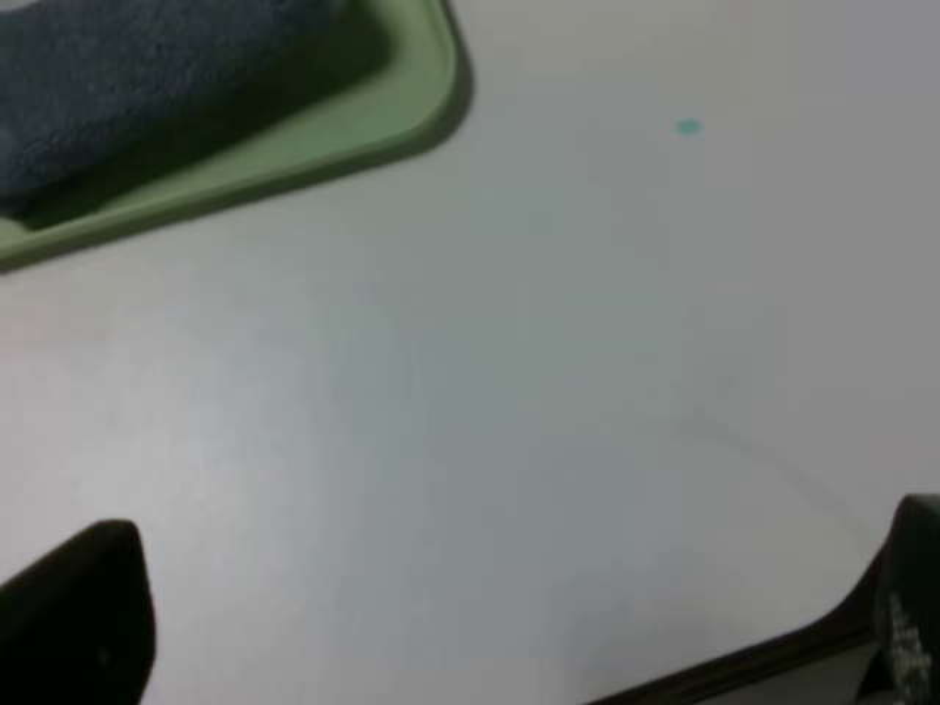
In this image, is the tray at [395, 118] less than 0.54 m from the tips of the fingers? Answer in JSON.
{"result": true}
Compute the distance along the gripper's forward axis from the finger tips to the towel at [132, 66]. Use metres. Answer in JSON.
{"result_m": 0.234}
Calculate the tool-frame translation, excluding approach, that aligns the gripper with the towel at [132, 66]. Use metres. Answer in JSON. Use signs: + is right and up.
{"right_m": -0.125, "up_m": 0.046}
